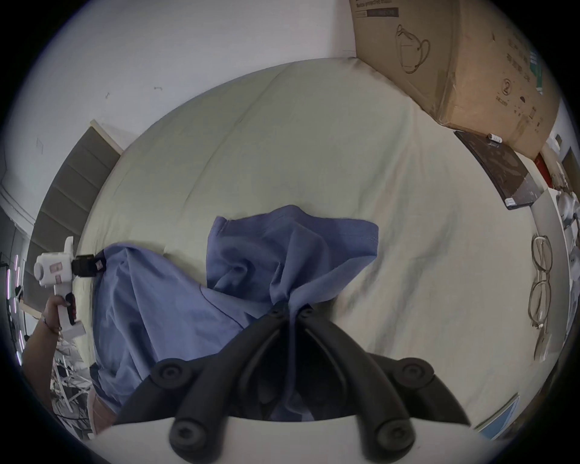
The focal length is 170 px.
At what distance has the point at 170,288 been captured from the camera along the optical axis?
0.161 m

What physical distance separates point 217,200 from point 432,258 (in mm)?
244

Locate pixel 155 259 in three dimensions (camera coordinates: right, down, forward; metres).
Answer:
(-0.175, 0.035, 0.177)

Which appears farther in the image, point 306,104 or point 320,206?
point 306,104

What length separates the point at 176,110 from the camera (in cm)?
55.8

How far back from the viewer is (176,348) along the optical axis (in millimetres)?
135

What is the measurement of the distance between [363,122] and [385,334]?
0.268 metres

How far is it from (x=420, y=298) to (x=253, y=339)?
13.4cm

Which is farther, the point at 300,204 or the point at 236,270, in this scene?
the point at 300,204

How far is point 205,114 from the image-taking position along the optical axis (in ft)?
1.209

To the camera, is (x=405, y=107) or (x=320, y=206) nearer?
(x=320, y=206)

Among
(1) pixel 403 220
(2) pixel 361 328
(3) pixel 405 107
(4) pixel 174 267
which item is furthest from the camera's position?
(3) pixel 405 107

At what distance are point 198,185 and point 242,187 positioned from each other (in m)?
0.083

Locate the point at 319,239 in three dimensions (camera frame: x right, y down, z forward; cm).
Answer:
(2.5, 0.6, 14.3)

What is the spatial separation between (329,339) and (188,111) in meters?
0.765

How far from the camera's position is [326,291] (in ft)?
0.393

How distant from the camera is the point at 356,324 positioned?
117 mm

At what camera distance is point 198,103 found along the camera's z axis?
0.473m

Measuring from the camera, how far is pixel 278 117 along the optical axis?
0.836ft

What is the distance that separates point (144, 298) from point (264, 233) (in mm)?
194

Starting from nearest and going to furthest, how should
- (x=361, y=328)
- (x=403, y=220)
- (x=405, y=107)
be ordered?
(x=361, y=328) < (x=403, y=220) < (x=405, y=107)

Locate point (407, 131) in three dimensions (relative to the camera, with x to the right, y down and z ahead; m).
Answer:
(0.174, -0.149, 0.186)

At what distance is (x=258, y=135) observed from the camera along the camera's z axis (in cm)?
24.2
